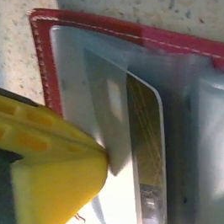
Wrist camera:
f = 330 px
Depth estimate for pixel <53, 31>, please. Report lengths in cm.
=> 13.0 centimeters
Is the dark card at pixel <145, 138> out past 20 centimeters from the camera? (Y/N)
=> N
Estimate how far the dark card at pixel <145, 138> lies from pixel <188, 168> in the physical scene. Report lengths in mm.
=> 14 millimeters
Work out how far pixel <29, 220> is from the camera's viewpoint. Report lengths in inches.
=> 4.0 inches
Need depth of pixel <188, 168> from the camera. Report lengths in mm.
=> 78 millimeters
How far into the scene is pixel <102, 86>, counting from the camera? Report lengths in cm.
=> 10.7 centimeters
